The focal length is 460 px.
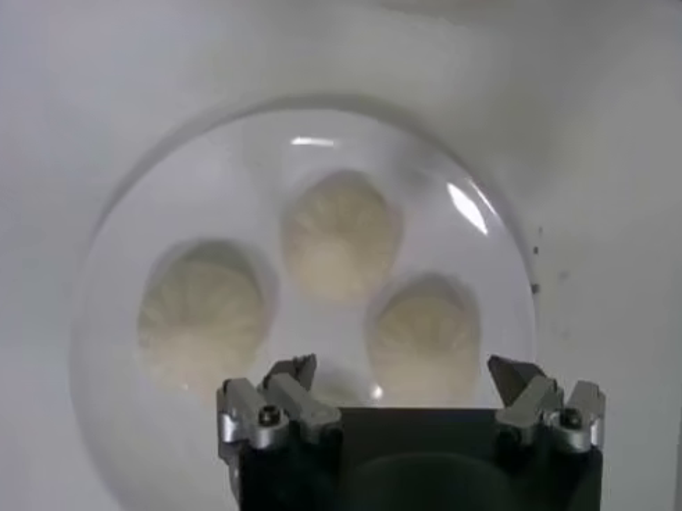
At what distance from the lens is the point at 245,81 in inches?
13.42

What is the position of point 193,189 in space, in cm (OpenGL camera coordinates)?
(-9.8, 4.4, -32.0)

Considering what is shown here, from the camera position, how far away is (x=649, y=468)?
1.174 ft

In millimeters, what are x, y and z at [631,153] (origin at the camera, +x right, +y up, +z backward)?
(247, 87, -370)

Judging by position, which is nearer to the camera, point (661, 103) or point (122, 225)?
point (122, 225)

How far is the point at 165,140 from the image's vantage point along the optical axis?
0.334 m

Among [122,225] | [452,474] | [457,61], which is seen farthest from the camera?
[457,61]

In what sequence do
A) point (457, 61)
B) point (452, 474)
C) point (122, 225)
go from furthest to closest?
point (457, 61) > point (122, 225) > point (452, 474)

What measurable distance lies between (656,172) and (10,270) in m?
0.496

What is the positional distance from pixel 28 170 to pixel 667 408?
20.39 inches

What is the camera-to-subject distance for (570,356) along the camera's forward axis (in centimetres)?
35.8

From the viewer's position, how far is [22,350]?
12.55 inches

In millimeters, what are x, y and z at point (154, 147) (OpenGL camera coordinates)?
(-128, 75, -333)

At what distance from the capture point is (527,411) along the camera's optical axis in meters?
0.148

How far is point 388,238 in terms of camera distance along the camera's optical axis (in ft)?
1.112

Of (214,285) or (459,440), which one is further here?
(214,285)

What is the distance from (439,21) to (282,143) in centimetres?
16.2

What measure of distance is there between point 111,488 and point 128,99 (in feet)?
0.861

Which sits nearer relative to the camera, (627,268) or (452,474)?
(452,474)

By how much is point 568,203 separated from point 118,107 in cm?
34.6

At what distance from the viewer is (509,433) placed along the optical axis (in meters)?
0.141

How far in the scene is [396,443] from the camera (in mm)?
143

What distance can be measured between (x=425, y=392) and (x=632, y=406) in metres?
0.183
